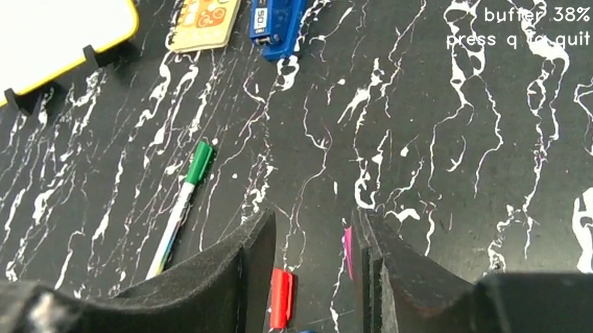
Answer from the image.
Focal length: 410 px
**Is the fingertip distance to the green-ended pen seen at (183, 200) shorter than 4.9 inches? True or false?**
false

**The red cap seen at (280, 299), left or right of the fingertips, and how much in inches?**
left 1.2 inches

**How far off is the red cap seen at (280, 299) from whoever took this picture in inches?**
about 11.6 inches

